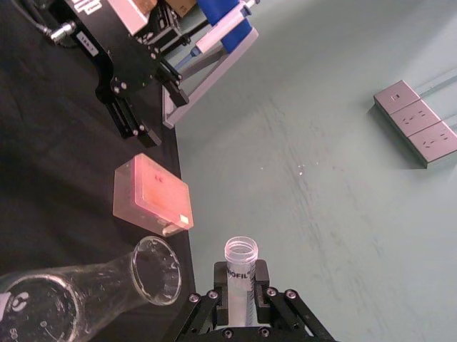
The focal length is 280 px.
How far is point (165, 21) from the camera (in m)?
1.454
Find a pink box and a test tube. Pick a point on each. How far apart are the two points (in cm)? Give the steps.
Pink box: pixel (151, 199), depth ≈ 37.6 cm
Test tube: pixel (238, 285), depth ≈ 14.7 cm
Gap in the image plane ≈ 11.0 cm
Depth gap = 37.6 - 14.7 = 22.9 cm
Distance = √(gap in the image plane² + depth gap²) = √(11.0² + 22.9²) = 25.4 cm
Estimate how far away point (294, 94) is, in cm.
99.2
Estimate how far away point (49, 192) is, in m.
0.313
